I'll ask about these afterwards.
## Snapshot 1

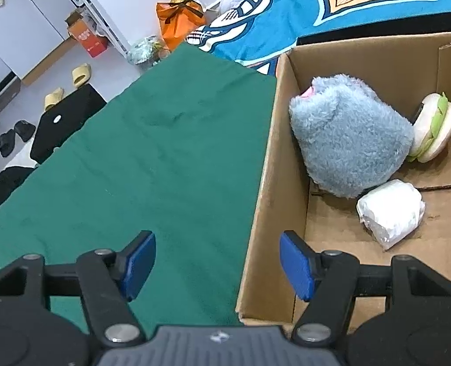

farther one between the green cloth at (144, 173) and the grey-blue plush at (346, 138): the green cloth
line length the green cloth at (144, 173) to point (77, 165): 0.139 m
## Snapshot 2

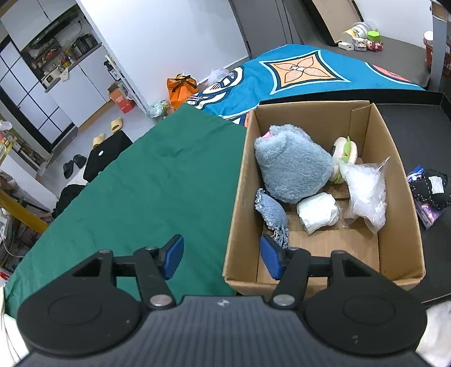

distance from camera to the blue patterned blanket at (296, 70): 0.417 m
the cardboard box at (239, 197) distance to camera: 0.167 m
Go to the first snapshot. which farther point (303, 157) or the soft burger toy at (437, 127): point (303, 157)
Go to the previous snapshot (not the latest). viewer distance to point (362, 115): 0.188 m
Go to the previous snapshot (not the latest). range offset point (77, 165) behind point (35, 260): 0.358 m
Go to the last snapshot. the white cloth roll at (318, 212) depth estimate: 0.195 m
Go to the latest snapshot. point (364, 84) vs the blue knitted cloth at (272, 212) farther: point (364, 84)
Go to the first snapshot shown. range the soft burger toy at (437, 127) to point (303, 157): 0.102 m
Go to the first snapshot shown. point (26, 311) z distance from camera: 0.060 m
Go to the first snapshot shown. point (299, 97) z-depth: 0.204 m
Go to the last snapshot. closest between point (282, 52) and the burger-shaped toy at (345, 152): the burger-shaped toy at (345, 152)
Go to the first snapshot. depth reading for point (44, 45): 2.005 m
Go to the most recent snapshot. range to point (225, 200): 0.298 m
